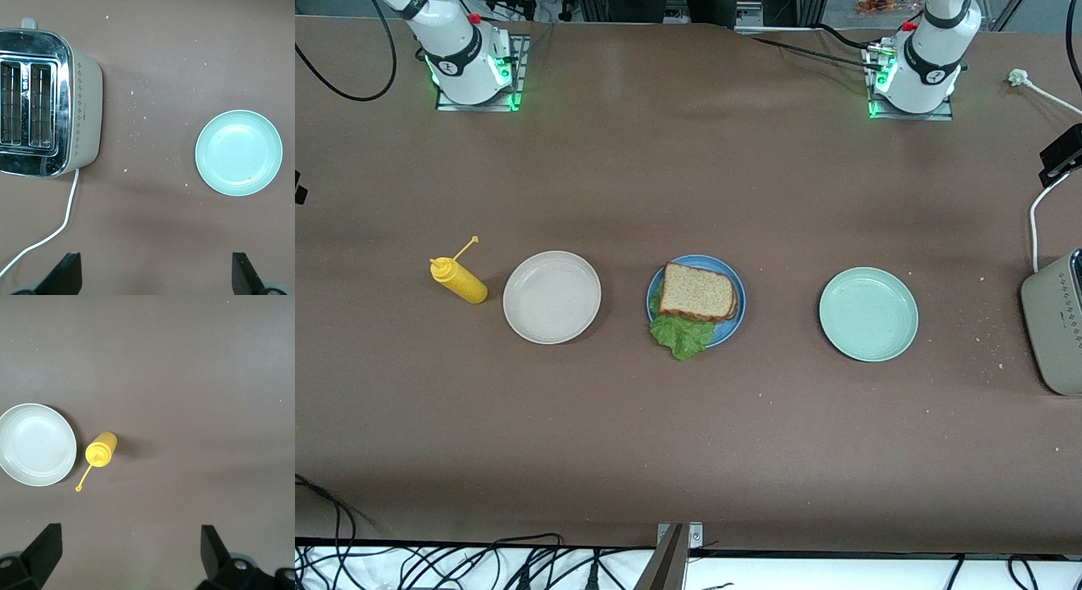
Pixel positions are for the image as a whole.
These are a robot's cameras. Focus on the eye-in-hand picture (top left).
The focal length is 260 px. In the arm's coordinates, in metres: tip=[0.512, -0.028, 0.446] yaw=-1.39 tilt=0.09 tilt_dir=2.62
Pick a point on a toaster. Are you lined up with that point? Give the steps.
Toaster: pixel (40, 105)
Spot straight below the gripper: (179, 158)
Offset right in the picture ≈ -0.235 m
Offset up in the picture ≈ 0.120 m
Picture right, in the arm's axes = (cos(yaw), sin(yaw)) = (cos(-1.39), sin(-1.39)) = (0.180, -0.984)
Picture up, in the arm's axes = (-sin(yaw), cos(yaw)) = (0.984, 0.180)
Move = offset right × picture right + offset up × picture up = -0.235 × (0.180, -0.984) + 0.120 × (0.984, 0.180) = (0.076, 0.253) m
Goal = tip + move = (0.512, -0.028) + (0.076, 0.253) = (0.588, 0.225) m
Distance to move = √(0.076² + 0.253²) = 0.264 m
Lined up (within 0.02 m)? 0.264 ≥ 0.02, so no
